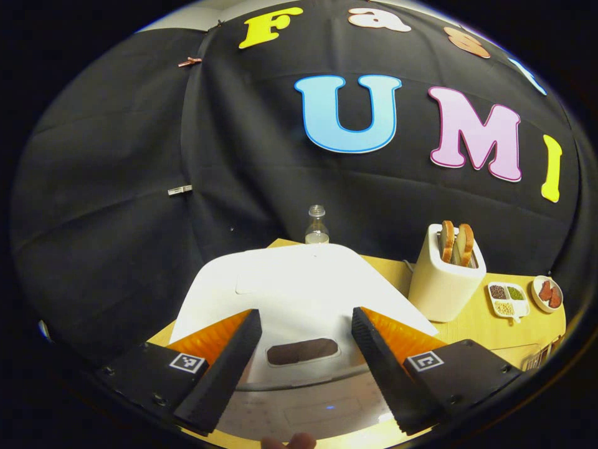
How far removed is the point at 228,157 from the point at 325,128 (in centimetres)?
37.5

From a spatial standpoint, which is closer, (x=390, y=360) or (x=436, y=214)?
(x=390, y=360)

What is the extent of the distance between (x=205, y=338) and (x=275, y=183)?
61.9 cm

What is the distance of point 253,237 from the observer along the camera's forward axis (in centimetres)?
81.2

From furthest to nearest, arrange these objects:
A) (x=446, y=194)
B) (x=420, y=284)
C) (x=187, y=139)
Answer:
1. (x=187, y=139)
2. (x=446, y=194)
3. (x=420, y=284)

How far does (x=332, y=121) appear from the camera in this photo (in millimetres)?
508

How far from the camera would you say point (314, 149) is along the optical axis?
569 millimetres

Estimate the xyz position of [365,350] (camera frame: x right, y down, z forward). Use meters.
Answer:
(0.044, 0.094, 0.101)

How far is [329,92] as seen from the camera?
46.5 cm

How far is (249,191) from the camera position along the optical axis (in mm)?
715

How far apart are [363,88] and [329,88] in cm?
10.2

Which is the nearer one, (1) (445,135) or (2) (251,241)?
(1) (445,135)

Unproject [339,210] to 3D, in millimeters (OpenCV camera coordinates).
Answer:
(129, -51, 630)

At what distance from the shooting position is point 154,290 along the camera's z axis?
66.4 cm

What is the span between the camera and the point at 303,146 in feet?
1.886

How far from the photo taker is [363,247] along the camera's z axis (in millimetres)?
659

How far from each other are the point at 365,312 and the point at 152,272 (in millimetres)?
864

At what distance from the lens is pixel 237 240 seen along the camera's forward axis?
33.52 inches

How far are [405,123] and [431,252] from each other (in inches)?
15.97

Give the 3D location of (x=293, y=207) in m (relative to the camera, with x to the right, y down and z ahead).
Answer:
(-0.021, -0.065, 0.685)

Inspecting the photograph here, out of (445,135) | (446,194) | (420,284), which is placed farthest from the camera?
(446,194)

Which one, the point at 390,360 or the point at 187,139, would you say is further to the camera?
the point at 187,139

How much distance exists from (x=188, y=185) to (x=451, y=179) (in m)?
0.966
